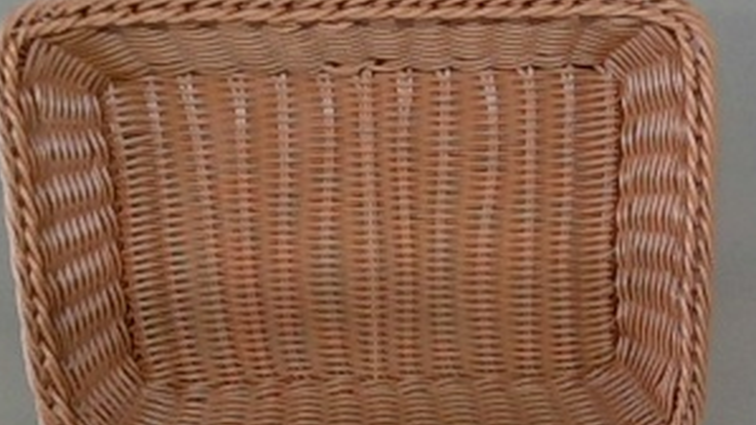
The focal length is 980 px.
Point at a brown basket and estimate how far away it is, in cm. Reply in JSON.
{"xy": [342, 228], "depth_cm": 53.4}
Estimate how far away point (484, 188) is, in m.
0.53
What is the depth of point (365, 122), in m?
0.52
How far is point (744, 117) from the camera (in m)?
0.53
